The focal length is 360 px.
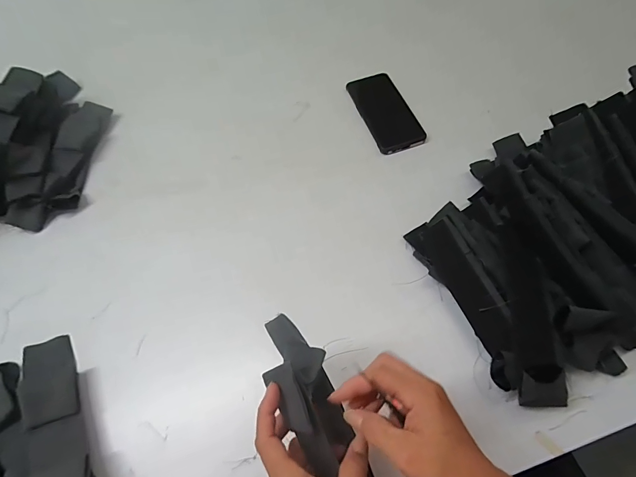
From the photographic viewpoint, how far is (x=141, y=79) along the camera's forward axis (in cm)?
72.6

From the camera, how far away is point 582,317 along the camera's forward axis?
1.002 feet

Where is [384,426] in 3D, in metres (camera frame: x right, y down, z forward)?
(0.048, 0.132, 0.247)

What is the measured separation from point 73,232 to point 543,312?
1.987ft

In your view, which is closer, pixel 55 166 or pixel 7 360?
pixel 7 360

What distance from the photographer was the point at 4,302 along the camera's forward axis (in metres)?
0.499

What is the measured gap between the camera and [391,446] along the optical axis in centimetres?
23.8

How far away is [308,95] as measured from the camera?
25.47 inches

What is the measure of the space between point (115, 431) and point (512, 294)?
1.463 ft

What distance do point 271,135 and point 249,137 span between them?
3.6cm

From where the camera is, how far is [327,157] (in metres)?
0.574

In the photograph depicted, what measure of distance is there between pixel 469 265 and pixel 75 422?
44.8cm

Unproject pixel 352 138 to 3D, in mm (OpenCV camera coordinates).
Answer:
(58, -160, 568)

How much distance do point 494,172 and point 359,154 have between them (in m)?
0.211

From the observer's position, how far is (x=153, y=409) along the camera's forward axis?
1.337ft

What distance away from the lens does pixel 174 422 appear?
1.320ft

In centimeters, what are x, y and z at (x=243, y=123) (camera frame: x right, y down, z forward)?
(-12.2, -19.5, 62.1)

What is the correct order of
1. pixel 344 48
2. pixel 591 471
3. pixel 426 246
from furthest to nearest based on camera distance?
1. pixel 591 471
2. pixel 344 48
3. pixel 426 246

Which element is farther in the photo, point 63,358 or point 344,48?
point 344,48

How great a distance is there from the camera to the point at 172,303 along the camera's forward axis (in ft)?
1.590

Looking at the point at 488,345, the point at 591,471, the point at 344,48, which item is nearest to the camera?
the point at 488,345

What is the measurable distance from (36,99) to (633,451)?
161.3cm

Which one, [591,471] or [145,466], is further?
[591,471]
